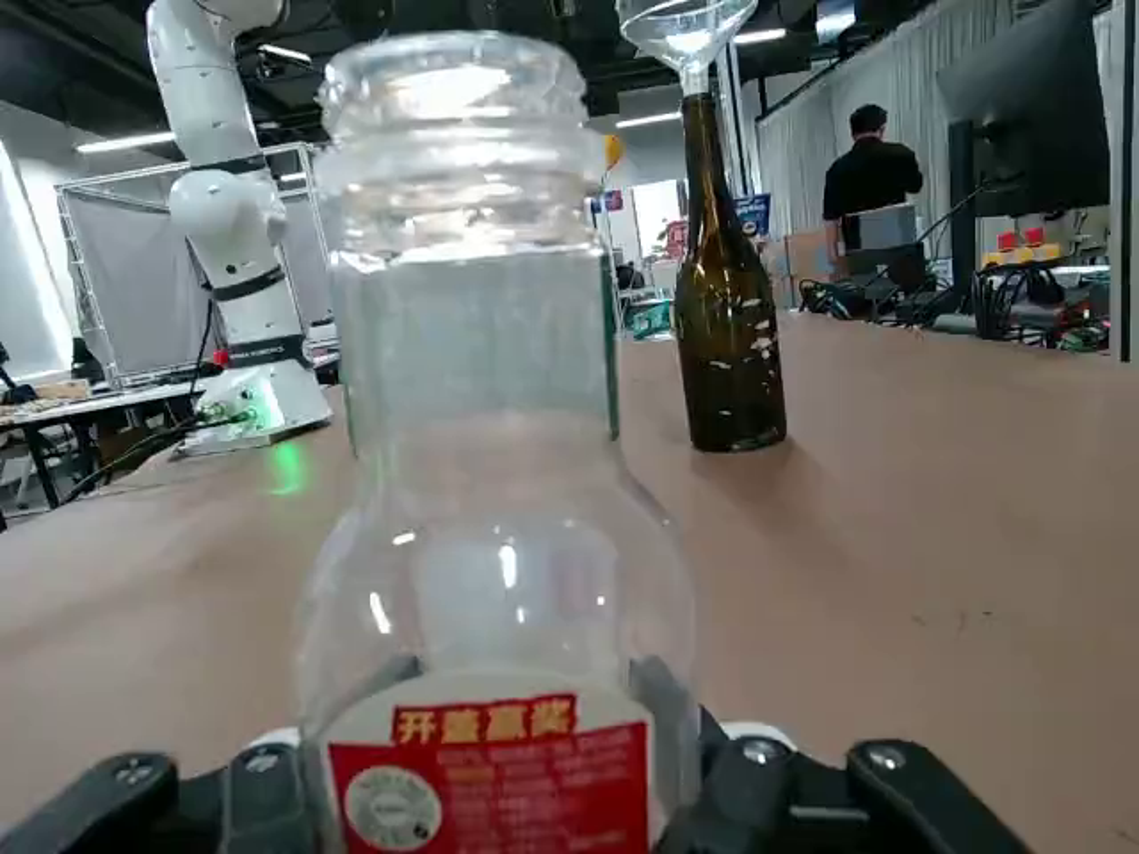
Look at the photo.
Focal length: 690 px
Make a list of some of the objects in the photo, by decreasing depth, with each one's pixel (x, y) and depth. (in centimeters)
black monitor: [1031, 96], 113.1 cm
dark brown glass bottle: [727, 328], 57.2 cm

